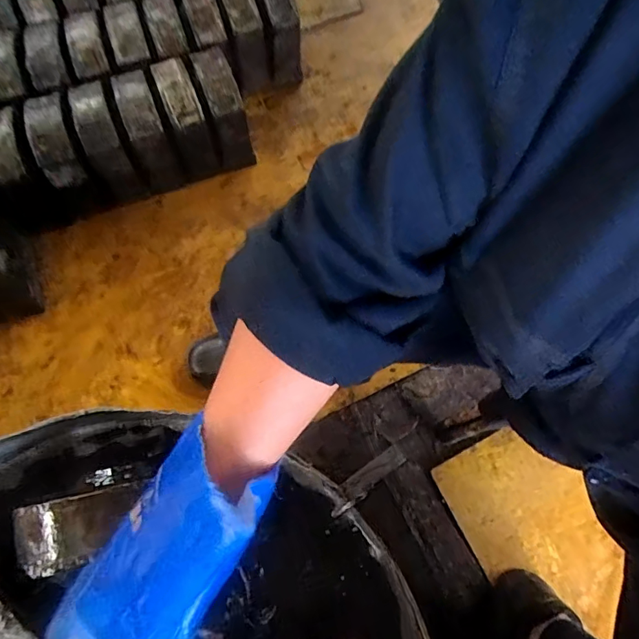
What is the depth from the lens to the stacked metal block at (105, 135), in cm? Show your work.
Opposite edges: (79, 86), (128, 200)
Actual span across the line of sight ≈ 23.4 cm
Apparent span = √((128 − 79)² + (200 − 86)²) = 124 px
Focal length ≈ 460 px
Depth = focal length × actual span / apparent span = 460 × 23.4 / 124 = 86.8 cm
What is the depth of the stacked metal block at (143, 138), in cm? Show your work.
Opposite edges: (124, 73), (169, 190)
Actual span across the line of sight ≈ 24.1 cm
Apparent span = √((169 − 124)² + (190 − 73)²) = 125 px
Depth = focal length × actual span / apparent span = 460 × 24.1 / 125 = 88.7 cm
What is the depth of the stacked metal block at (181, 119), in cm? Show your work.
Opposite edges: (165, 60), (207, 177)
Actual span across the line of sight ≈ 23.7 cm
Apparent span = √((207 − 165)² + (177 − 60)²) = 124 px
Depth = focal length × actual span / apparent span = 460 × 23.7 / 124 = 87.9 cm
